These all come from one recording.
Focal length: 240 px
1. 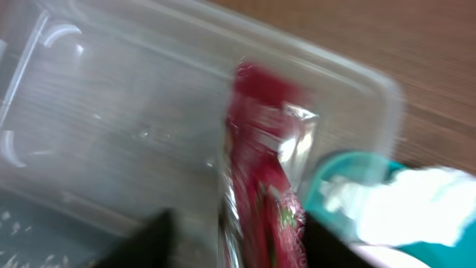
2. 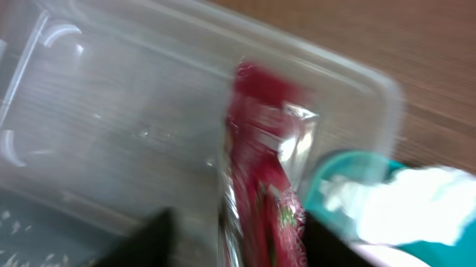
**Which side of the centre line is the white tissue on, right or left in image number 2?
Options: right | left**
right

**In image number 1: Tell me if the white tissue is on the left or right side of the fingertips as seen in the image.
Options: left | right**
right

